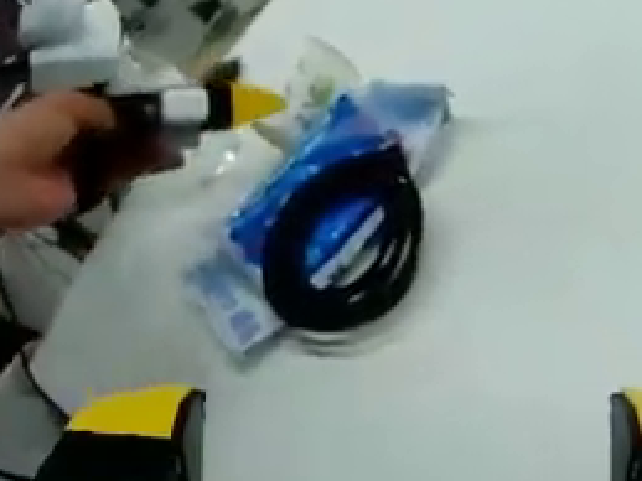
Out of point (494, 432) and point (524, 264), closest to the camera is point (494, 432).
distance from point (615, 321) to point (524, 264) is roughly 5.8 cm
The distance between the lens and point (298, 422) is 27.2 cm.
